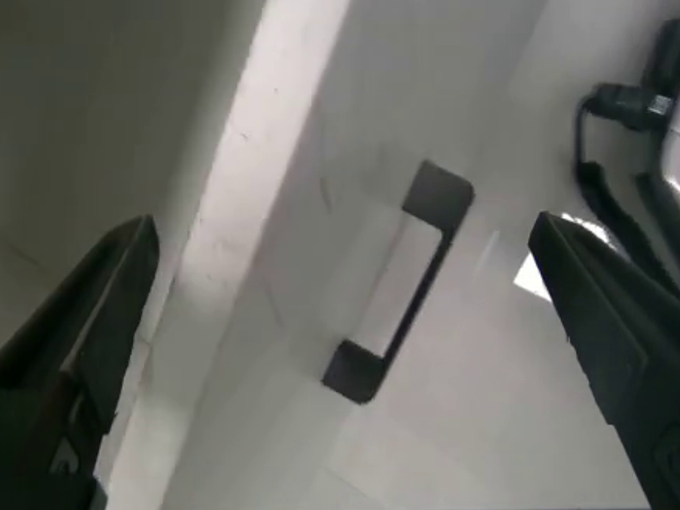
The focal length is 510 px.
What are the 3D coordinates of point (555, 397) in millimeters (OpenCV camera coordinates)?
(240, 160, 581)

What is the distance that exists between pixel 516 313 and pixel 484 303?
0.121 ft

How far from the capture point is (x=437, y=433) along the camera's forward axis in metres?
0.633

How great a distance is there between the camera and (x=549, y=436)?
587 millimetres

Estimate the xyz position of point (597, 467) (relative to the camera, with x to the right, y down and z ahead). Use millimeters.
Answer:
(282, 234, 572)

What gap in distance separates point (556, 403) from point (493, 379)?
0.234 feet

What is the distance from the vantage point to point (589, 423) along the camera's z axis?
57.2 centimetres

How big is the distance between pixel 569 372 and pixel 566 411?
0.145ft

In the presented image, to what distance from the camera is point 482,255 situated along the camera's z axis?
0.595 m

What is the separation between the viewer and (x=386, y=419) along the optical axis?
25.81 inches

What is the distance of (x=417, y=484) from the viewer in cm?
64.7

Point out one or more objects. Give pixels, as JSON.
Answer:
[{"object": "drawer handle", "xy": [397, 306]}]

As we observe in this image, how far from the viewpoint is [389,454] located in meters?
0.659

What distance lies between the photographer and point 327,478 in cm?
69.4

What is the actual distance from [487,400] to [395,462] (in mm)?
148
